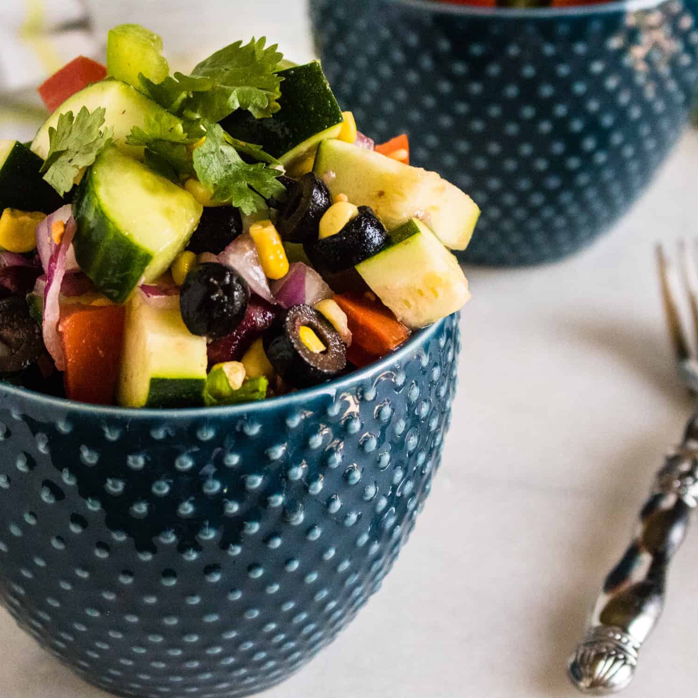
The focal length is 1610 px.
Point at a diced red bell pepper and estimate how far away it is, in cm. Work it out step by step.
Position in the image: (91, 351)
Opposite edges: (91, 305), (92, 403)
Size in the image = sqrt((92 - 91)^2 + (403 - 305)^2) = 98 px
Actual size: about 2.1 cm
Depth = focal length * actual size / size in the image = 1610 * 2.1 / 98 = 34.5 cm
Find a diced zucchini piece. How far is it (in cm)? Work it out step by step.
Position in the image: (398, 191)
Opposite edges: (318, 155), (473, 226)
Size in the image = sqrt((473 - 318)^2 + (226 - 155)^2) = 170 px
Actual size: about 4.0 cm
Depth = focal length * actual size / size in the image = 1610 * 4.0 / 170 = 37.9 cm
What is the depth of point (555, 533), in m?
0.480
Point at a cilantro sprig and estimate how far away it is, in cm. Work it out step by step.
Position in the image: (224, 84)
Opposite edges: (152, 98), (279, 69)
Size in the image = sqrt((279 - 152)^2 + (98 - 69)^2) = 130 px
Actual size: about 3.0 cm
Depth = focal length * actual size / size in the image = 1610 * 3.0 / 130 = 37.2 cm
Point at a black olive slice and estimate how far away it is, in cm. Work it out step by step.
Position in the image: (299, 352)
Opposite edges: (275, 322), (335, 376)
Size in the image = sqrt((335 - 275)^2 + (376 - 322)^2) = 81 px
Actual size: about 1.8 cm
Depth = focal length * actual size / size in the image = 1610 * 1.8 / 81 = 35.8 cm
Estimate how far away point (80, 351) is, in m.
0.351
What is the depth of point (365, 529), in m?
0.375
